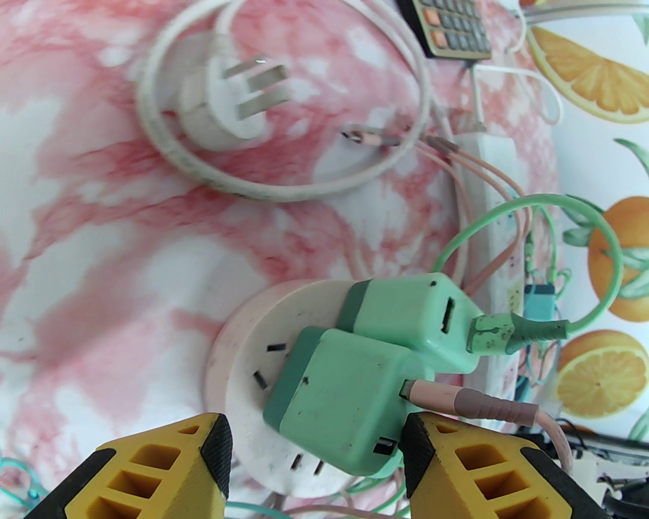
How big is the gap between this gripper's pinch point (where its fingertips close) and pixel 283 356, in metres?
0.035

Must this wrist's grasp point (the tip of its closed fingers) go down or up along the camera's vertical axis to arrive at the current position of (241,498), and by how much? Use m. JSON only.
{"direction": "down", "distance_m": 0.083}

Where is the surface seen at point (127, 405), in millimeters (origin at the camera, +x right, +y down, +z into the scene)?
(-76, 59, 113)

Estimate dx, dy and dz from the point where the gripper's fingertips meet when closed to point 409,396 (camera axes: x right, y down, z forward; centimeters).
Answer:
(3.1, -0.9, -0.7)

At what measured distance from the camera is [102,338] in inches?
4.24

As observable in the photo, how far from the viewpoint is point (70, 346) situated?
0.326ft

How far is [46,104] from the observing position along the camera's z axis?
0.277ft

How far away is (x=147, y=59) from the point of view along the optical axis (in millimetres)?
106

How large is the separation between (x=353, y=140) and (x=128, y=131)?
0.370ft

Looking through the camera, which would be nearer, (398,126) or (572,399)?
(398,126)

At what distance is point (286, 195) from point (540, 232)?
418mm

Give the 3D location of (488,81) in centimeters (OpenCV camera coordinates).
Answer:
(18.1, -18.8, 28.4)

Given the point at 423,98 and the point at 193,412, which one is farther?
the point at 423,98

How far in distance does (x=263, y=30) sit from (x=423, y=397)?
0.166 metres

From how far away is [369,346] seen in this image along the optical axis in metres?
0.098

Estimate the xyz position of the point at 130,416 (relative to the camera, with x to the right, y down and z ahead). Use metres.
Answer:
(-0.076, 0.064, 0.114)

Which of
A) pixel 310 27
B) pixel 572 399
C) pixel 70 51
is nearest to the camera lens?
pixel 70 51

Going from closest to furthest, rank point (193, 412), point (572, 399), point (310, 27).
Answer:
point (193, 412)
point (310, 27)
point (572, 399)

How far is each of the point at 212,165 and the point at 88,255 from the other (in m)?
0.061

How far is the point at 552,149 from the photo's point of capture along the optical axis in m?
0.465

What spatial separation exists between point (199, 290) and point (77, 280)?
5.0 centimetres

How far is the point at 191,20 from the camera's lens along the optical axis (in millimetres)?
113

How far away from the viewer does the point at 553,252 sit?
43.8 cm

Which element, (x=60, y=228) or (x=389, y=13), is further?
(x=389, y=13)

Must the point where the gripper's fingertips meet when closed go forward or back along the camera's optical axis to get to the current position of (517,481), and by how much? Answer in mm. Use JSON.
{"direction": "back", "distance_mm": 41}

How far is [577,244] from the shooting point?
54.3 centimetres

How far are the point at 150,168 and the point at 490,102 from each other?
12.63 inches
